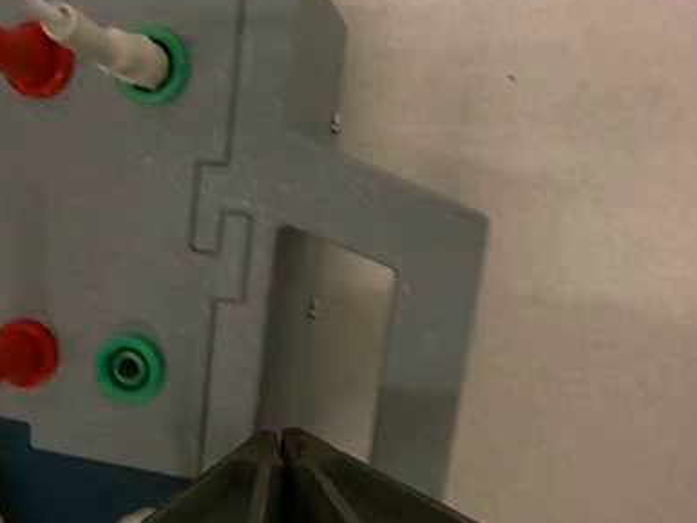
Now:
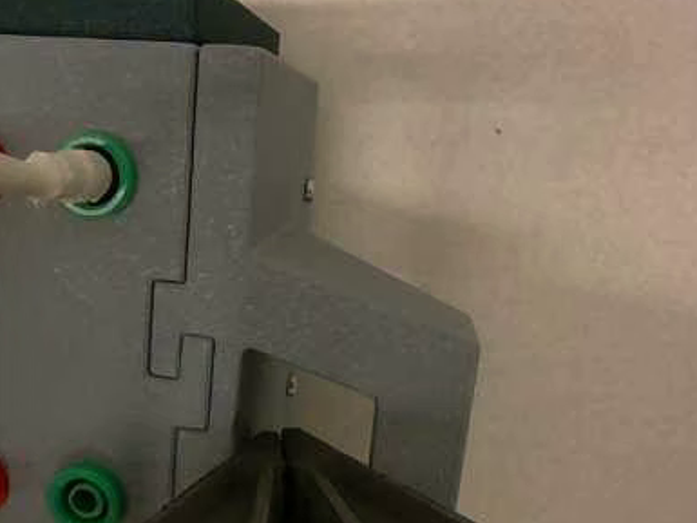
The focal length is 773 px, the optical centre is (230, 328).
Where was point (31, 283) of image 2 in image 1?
[89, 166]
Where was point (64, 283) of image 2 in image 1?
[119, 165]
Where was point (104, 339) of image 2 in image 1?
[152, 217]
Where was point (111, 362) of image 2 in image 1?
[158, 239]
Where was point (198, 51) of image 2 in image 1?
out of view
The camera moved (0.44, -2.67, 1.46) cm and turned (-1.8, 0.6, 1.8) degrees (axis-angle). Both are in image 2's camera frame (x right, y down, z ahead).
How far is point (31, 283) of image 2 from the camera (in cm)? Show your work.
Same point in image 1: (89, 166)
Lens distortion: small
Corrected for the turn = (89, 166) rotated by (1.8, -0.6, -1.8) degrees = (74, 145)
Shift in y = 145 - 283 = -138 px
Pixels from centre = 145 - 328 = -183 px
Depth = (focal length * move down - pixels from centre * move ahead) / shift = (773 * (-2.67) - (-183) * 1.46) / (-138) = (-2063.91 - (-267.18)) / (-138) = -1796.73 / (-138) = 13.0 cm
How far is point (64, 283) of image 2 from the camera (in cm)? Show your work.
Same point in image 1: (119, 165)
Lens distortion: small
Corrected for the turn = (119, 165) rotated by (1.8, -0.6, -1.8) degrees = (104, 143)
Shift in y = 143 - 283 = -140 px
Pixels from centre = 143 - 328 = -185 px
Depth = (focal length * move down - pixels from centre * move ahead) / shift = (773 * (-2.67) - (-185) * 1.46) / (-140) = (-2063.91 - (-270.1)) / (-140) = -1793.81 / (-140) = 12.8 cm
